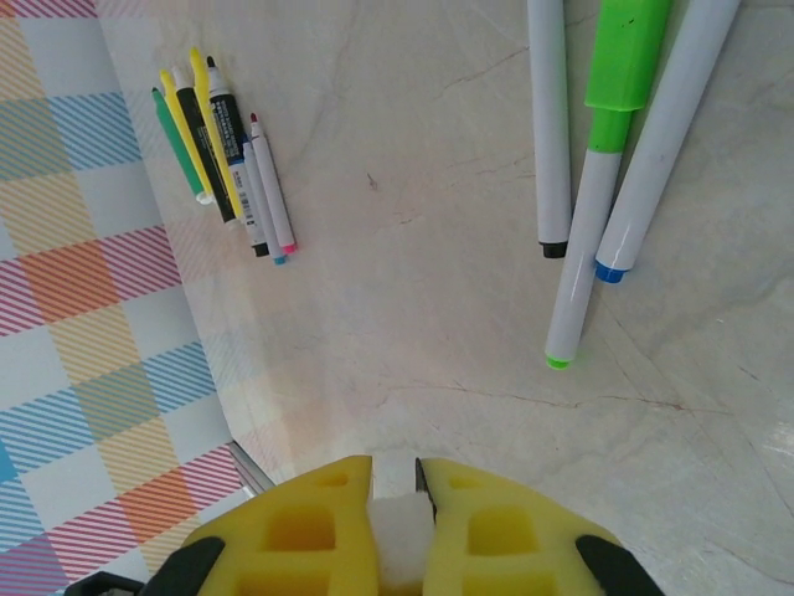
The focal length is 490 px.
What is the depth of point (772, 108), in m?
0.103
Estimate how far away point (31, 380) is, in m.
0.603
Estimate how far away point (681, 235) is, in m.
0.125
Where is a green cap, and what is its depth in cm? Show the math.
Position in the image: (629, 34)
Opposite edges: (591, 67), (653, 80)
Span in pixels = sqrt((653 - 591)^2 + (80 - 67)^2) = 63 px
Real span: about 1.5 cm
Distance = focal length * real span / span in pixels = 490 * 1.5 / 63 = 11.7 cm
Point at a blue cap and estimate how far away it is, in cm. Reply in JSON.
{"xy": [604, 273], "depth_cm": 13.7}
